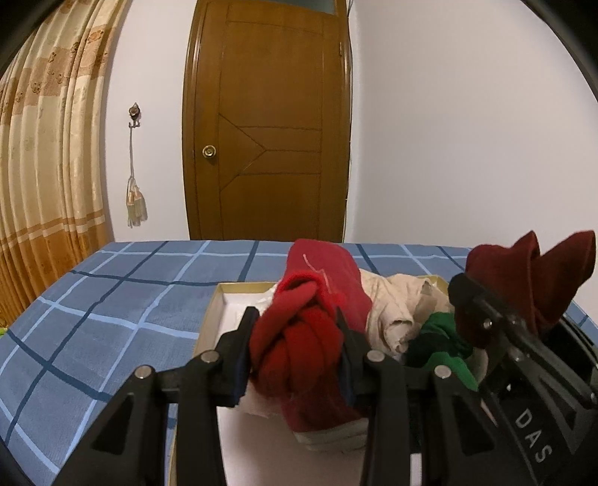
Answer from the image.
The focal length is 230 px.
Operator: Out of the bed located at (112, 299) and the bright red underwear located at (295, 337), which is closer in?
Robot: The bright red underwear
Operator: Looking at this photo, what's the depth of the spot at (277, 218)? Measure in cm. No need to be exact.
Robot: About 116 centimetres
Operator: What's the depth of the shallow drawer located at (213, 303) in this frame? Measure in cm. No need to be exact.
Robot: About 22 centimetres
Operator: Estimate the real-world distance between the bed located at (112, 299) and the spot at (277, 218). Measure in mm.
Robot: About 968 millimetres
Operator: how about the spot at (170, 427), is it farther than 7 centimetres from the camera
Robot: Yes
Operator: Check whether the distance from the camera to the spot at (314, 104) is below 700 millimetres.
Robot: No
